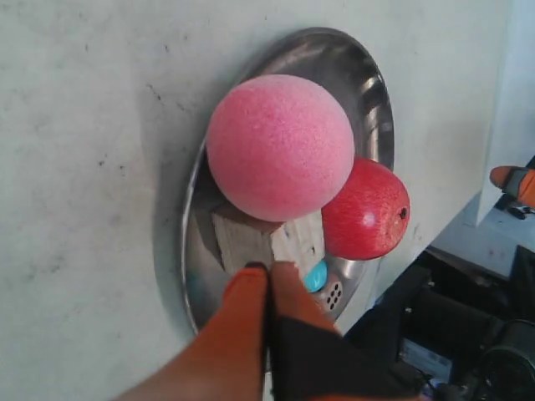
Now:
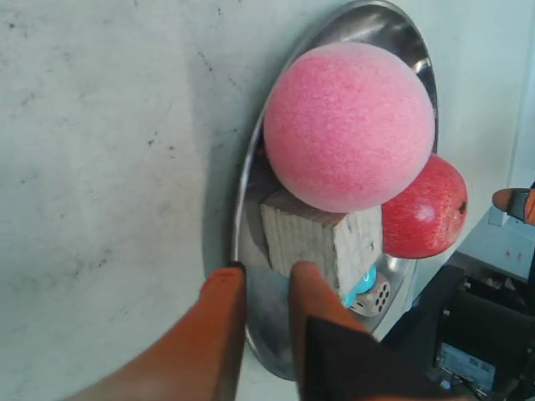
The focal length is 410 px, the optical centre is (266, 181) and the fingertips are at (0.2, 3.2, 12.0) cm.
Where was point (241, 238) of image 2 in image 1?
[189, 244]
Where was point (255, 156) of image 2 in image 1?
[200, 171]
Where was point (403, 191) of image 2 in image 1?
[334, 202]
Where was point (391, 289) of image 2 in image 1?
[344, 288]
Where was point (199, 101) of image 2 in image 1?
[148, 125]
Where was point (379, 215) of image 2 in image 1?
[319, 223]
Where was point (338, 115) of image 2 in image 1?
[261, 140]
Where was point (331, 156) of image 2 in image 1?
[257, 175]
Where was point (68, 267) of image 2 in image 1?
[24, 272]
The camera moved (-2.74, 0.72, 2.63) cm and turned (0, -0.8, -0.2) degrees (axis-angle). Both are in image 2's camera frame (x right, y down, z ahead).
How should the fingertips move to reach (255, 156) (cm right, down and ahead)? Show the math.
Match in image 1: (200, 171)
Lens distortion: small
With the camera's turn undone = (200, 171) rotated by (0, 0.8, 0.2) degrees = (206, 171)
Disparity in x = 206 − 255 = -49 px
Pixels from centre = 206 − 266 = -60 px
Depth = (focal length × move right − pixels from centre × move ahead) ÷ disparity = (410 × (-2.74) − (-60) × 2.63) ÷ (-49) = (-1123.4 − (-157.8)) ÷ (-49) = -965.6 ÷ (-49) = 19.7 cm
Right of the camera = (x − centre x) × depth ÷ focal length = (255 − 266) × 19.7 ÷ 410 = -0.5 cm
Down from the camera = (y − centre y) × depth ÷ focal length = (156 − 181) × 19.7 ÷ 410 = -1.2 cm
From the fingertips = (right, down, depth) − fingertips = (-0.5, -1.2, 19.7) − (0.2, 3.2, 12.0) = (-0.7, -4.4, 7.7) cm
Is that point where the fingertips would close? no
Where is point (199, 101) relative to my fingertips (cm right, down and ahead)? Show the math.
Match in image 1: (148, 125)
Lens distortion: small
With the camera's turn undone = (148, 125) rotated by (0, 0.8, 0.2) degrees = (154, 125)
Disparity in x = 154 − 199 = -45 px
Pixels from centre = 154 − 266 = -112 px
Depth = (focal length × move right − pixels from centre × move ahead) ÷ disparity = (410 × (-2.74) − (-112) × 2.63) ÷ (-45) = (-1123.4 − (-294.56)) ÷ (-45) = -828.84 ÷ (-45) = 18.4 cm
Right of the camera = (x − centre x) × depth ÷ focal length = (199 − 266) × 18.4 ÷ 410 = -3.0 cm
Down from the camera = (y − centre y) × depth ÷ focal length = (101 − 181) × 18.4 ÷ 410 = -3.6 cm
From the fingertips = (right, down, depth) − fingertips = (-3.0, -3.6, 18.4) − (0.2, 3.2, 12.0) = (-3.2, -6.8, 6.4) cm
Is that point where the fingertips would close? no
